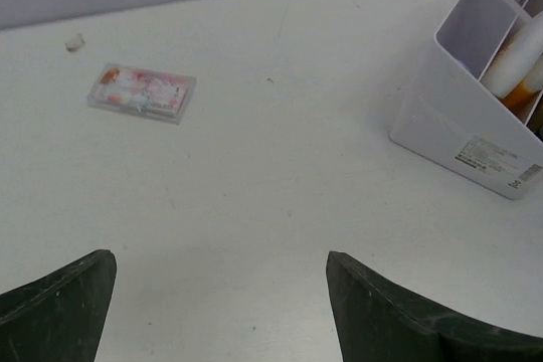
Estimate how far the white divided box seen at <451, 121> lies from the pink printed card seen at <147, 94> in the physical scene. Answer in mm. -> Around 328 millimeters.
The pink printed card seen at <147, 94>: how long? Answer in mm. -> Around 117 millimeters.
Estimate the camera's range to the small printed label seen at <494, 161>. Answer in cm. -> Around 36.5 centimeters.
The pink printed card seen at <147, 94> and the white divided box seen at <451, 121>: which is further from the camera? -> The pink printed card.
